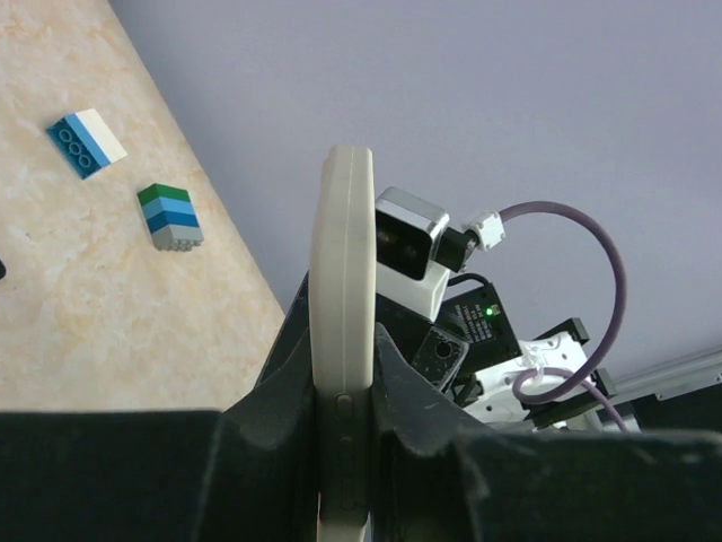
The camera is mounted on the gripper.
- the spot at pixel (x=651, y=107) depth from viewpoint: 71.5 cm
- additional distance the spot at pixel (x=490, y=227) beyond the spot at pixel (x=295, y=370): 19.6 cm
- distance the spot at pixel (x=703, y=184) to the spot at pixel (x=93, y=320): 84.0 cm
- depth reading for the spot at pixel (x=93, y=320): 47.9 cm
